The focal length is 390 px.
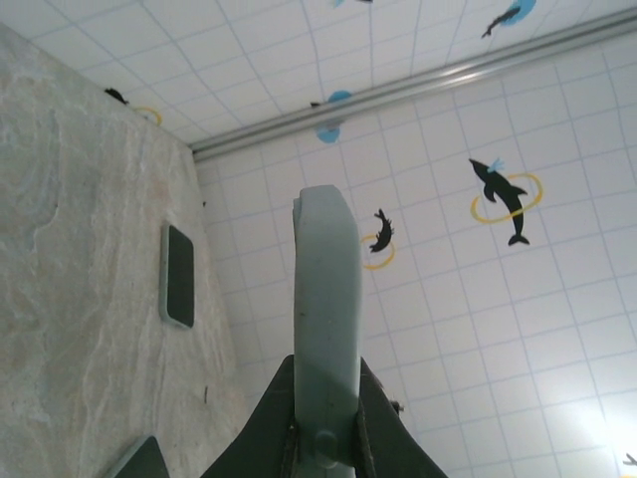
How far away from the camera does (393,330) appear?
75.0 centimetres

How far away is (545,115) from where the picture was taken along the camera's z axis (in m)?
0.732

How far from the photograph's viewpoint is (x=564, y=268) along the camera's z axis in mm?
714

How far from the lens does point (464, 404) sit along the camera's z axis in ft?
2.376

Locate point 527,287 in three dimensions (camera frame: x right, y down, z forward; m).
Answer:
(0.390, 0.086, 0.721)

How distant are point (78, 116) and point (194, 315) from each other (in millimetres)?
314

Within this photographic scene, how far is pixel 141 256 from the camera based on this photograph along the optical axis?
50.4 centimetres

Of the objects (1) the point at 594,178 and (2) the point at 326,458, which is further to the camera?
(1) the point at 594,178

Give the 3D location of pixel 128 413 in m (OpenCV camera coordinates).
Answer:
(-0.199, 0.182, 0.407)

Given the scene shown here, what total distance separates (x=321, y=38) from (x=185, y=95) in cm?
23.2

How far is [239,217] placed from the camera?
807mm

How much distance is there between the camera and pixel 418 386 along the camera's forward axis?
0.737 m

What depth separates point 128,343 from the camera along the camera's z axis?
436 mm

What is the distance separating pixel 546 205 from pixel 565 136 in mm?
134

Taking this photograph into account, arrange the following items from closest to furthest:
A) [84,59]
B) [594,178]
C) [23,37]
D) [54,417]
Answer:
[54,417], [23,37], [84,59], [594,178]

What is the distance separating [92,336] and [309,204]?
0.393 metres

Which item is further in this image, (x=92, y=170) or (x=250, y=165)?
(x=250, y=165)
